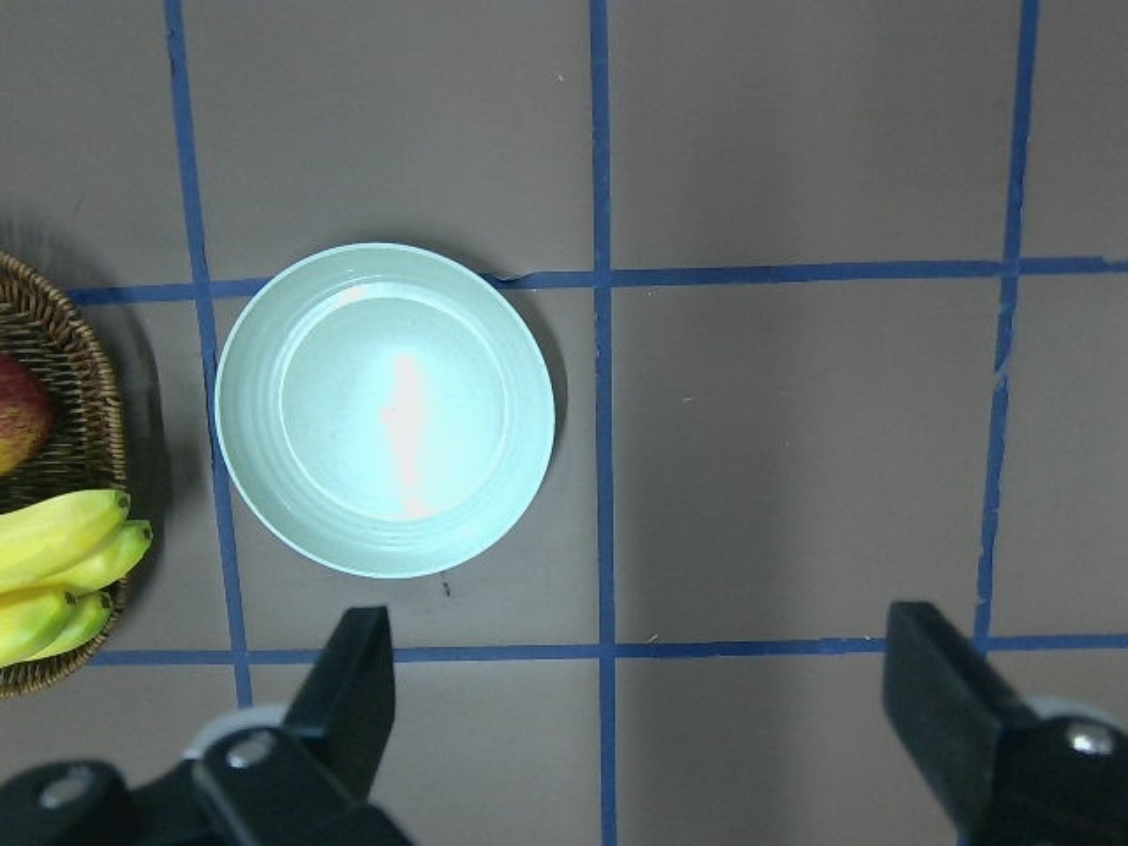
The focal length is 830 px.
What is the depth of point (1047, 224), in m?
0.476
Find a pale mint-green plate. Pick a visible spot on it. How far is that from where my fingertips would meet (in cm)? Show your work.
Where the fingertips would meet: at (637, 620), depth ≈ 15.9 cm
Pale mint-green plate: at (385, 418), depth ≈ 49.6 cm
Ahead = object depth - fingertip depth = 49.6 - 15.9 = 33.7 cm
Right of the fingertips ≈ -12.8 cm
Down from the fingertips ≈ -4.0 cm
Distance = √(ahead² + right² + down²) = √(33.7² + (-12.8)² + (-4.0)²) = 36.3 cm
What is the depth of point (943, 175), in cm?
47.1
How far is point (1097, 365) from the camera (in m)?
0.491
